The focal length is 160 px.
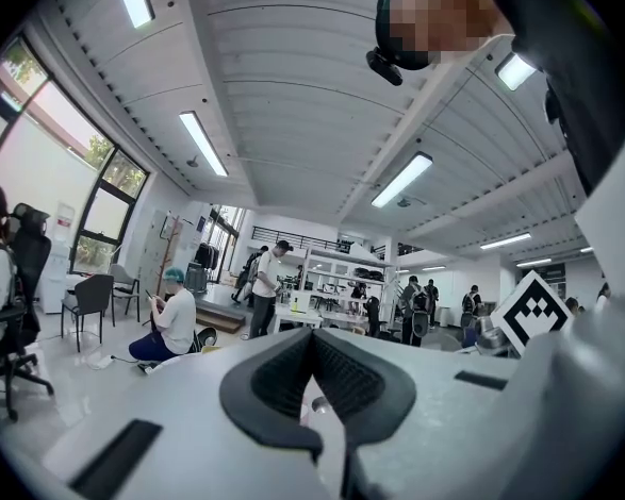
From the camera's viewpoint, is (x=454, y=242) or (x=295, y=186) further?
(x=454, y=242)

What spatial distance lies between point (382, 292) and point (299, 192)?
2969mm

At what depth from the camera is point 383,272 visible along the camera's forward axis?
3736 mm

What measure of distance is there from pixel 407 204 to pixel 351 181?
0.97 metres

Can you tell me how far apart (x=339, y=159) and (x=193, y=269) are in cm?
418.0

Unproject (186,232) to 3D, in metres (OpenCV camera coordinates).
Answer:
(-3.100, -0.440, 3.359)

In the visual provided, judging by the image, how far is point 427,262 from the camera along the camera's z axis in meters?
4.55

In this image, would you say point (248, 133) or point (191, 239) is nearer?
point (248, 133)

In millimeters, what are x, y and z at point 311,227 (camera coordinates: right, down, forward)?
(-34, -713, 4934)

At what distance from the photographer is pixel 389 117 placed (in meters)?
1.31

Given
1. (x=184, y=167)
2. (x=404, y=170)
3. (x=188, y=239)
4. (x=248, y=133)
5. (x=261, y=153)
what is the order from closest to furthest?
1. (x=404, y=170)
2. (x=248, y=133)
3. (x=261, y=153)
4. (x=184, y=167)
5. (x=188, y=239)

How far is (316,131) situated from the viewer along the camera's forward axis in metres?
1.70

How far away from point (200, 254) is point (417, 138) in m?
5.69

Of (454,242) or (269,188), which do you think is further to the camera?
(454,242)

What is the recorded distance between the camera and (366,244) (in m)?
4.85

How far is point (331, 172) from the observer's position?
2.44 meters

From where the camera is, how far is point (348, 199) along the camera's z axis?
3.02m

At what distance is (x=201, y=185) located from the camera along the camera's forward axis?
331.2 cm

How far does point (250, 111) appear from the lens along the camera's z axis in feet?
4.81

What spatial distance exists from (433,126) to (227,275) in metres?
5.99

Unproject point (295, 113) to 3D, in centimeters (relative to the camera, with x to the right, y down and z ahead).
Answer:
(-18.8, -153.9, 147.7)

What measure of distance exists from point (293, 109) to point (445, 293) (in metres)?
6.99

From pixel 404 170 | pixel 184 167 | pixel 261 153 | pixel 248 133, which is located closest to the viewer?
pixel 404 170
